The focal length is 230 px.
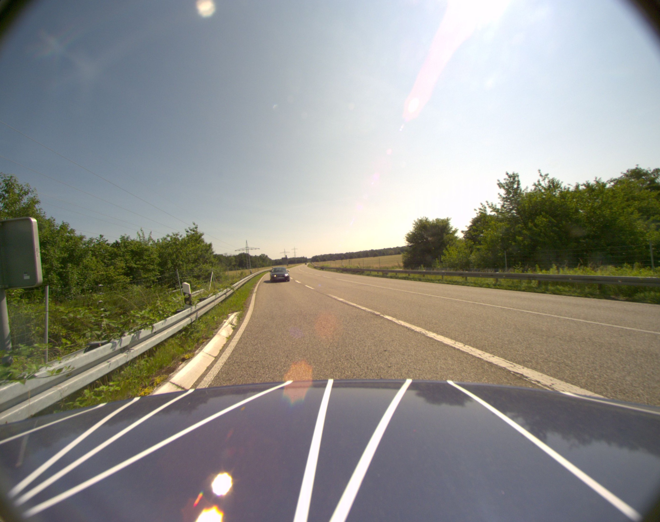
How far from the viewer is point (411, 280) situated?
61.5 feet

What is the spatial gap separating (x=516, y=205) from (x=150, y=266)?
93.2ft

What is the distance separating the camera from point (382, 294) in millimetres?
12329

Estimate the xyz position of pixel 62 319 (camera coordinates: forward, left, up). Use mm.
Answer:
(5786, 6706, -1400)

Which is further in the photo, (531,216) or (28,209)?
(531,216)

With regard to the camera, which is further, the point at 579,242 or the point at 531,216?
the point at 531,216

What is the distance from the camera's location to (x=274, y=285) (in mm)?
19496

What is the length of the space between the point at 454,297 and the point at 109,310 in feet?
45.0

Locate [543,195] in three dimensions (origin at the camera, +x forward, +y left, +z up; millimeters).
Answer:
(17590, -16127, 5186)

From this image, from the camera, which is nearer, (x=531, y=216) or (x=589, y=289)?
(x=589, y=289)

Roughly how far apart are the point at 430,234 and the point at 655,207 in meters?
16.4

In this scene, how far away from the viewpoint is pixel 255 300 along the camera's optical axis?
1131 centimetres

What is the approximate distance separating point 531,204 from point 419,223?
15196 millimetres

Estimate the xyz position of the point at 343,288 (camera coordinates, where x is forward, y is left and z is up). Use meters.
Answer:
(16.09, -0.82, -1.69)

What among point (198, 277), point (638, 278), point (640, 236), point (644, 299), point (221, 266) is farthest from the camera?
point (221, 266)

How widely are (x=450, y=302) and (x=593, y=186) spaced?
19482mm

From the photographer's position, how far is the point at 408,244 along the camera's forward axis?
3304 cm

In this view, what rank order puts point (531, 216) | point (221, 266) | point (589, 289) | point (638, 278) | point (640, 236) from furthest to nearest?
point (221, 266)
point (531, 216)
point (640, 236)
point (589, 289)
point (638, 278)

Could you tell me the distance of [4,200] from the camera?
8.23 m

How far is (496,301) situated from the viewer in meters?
9.46

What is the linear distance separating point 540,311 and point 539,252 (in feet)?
38.1

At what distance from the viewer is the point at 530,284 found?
11.3 metres

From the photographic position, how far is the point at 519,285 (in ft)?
39.4
